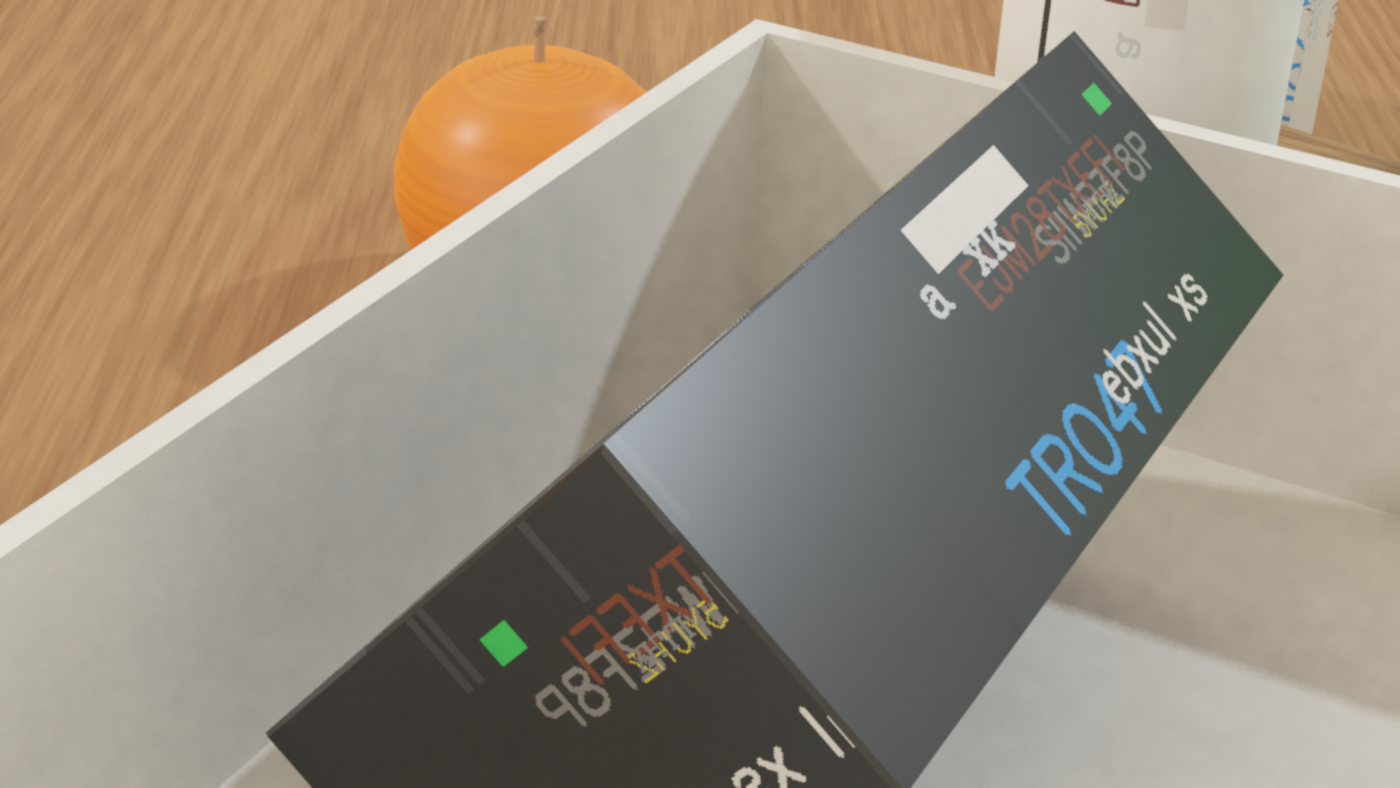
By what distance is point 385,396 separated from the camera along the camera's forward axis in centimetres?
41.1

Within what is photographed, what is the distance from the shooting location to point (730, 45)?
0.505m

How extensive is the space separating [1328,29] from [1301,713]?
266 millimetres

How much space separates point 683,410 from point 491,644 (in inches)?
1.71

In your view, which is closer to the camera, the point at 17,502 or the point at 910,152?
the point at 17,502

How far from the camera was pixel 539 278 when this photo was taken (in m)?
0.450

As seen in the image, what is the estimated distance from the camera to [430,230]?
524 mm

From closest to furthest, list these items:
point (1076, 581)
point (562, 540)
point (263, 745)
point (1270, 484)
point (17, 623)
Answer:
point (562, 540) → point (17, 623) → point (263, 745) → point (1076, 581) → point (1270, 484)

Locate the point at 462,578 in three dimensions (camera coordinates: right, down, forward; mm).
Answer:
(-32, 25, 318)

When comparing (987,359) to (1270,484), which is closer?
(987,359)

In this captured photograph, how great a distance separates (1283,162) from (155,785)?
248 millimetres

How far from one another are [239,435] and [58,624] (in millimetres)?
45

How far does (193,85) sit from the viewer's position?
2.158 feet

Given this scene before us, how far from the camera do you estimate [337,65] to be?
675mm

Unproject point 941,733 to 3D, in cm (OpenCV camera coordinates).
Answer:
(3.2, 4.4, 30.6)

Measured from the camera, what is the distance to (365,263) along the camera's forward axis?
0.571 m

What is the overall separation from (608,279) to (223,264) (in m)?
0.133

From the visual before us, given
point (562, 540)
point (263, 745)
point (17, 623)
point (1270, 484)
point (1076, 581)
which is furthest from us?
point (1270, 484)

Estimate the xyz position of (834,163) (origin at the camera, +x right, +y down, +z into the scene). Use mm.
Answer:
(30, -51, 519)

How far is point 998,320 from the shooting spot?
363 mm

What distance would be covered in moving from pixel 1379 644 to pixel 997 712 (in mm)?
81

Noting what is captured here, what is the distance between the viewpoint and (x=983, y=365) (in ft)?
1.163

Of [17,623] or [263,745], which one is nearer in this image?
[17,623]
